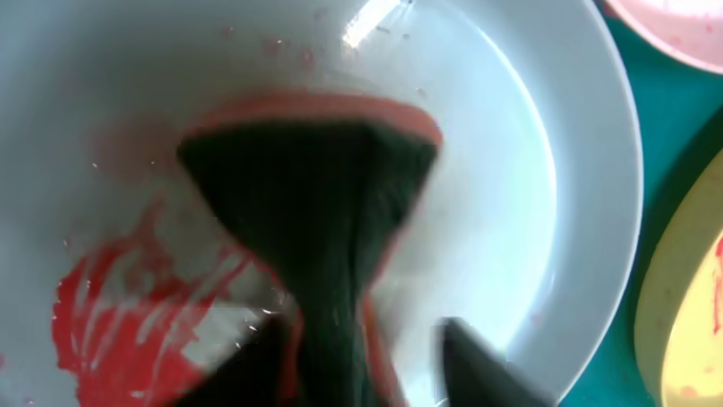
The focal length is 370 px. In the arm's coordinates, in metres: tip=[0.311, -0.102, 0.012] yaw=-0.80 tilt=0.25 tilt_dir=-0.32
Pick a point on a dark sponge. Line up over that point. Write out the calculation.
Dark sponge: at (311, 215)
Spot straight below the gripper: (358, 334)
Offset right in the image ≈ -0.013 m
Offset up in the image ≈ 0.037 m
Image right, in the arm's axes = (cos(yaw), sin(yaw)) = (cos(-0.80), sin(-0.80)) = (0.697, -0.717)
Image up, in the arm's axes = (-sin(yaw), cos(yaw)) = (0.717, 0.697)
Move = offset right * image right + offset up * image up = -0.013 * (0.697, -0.717) + 0.037 * (0.717, 0.697) = (0.017, 0.035) m
Goal = tip + move = (0.311, -0.102) + (0.017, 0.035) = (0.328, -0.067) m
Length of the move = sqrt(0.017^2 + 0.035^2) = 0.039 m
Lined up already (within 0.02 m)? 0.039 >= 0.02, so no
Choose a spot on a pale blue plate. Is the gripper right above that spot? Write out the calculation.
Pale blue plate: at (520, 170)
Spot straight below the gripper: (358, 334)
Offset right in the image ≈ 0.048 m
Offset up in the image ≈ 0.038 m
Image right, in the arm's axes = (cos(yaw), sin(yaw)) = (cos(-0.80), sin(-0.80)) = (0.697, -0.717)
Image up, in the arm's axes = (-sin(yaw), cos(yaw)) = (0.717, 0.697)
Move = offset right * image right + offset up * image up = 0.048 * (0.697, -0.717) + 0.038 * (0.717, 0.697) = (0.061, -0.008) m
Goal = tip + move = (0.311, -0.102) + (0.061, -0.008) = (0.372, -0.110) m
Length of the move = sqrt(0.061^2 + (-0.008)^2) = 0.062 m
Lined up (within 0.02 m)? 0.062 >= 0.02, so no
